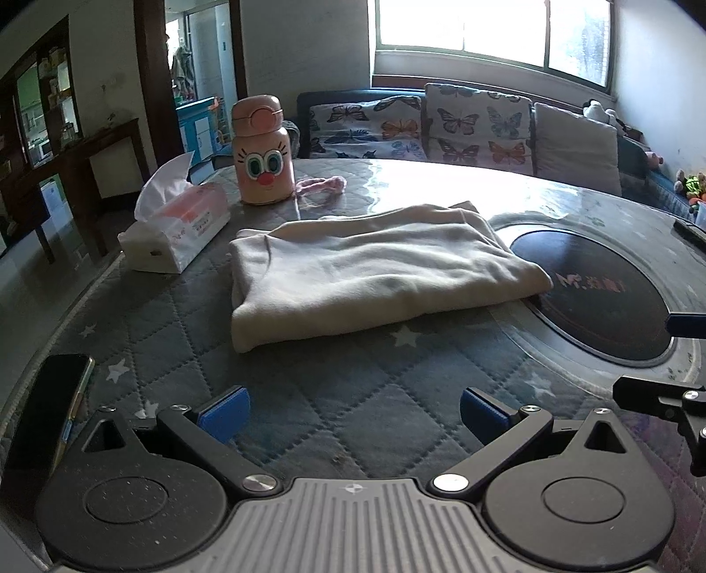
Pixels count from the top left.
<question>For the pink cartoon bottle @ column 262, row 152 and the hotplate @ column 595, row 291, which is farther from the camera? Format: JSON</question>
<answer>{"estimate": "pink cartoon bottle"}</answer>
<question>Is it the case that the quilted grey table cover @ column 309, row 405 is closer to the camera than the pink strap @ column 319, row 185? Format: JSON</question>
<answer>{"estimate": true}</answer>
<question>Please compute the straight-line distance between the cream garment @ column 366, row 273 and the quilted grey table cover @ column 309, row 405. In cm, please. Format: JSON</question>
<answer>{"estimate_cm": 12.1}</answer>
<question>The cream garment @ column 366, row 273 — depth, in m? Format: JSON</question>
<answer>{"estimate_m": 0.272}</answer>
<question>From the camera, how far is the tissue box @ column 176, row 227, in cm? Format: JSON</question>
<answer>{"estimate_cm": 29.6}</answer>
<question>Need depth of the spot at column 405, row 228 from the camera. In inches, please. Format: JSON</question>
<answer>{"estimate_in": 12.8}</answer>
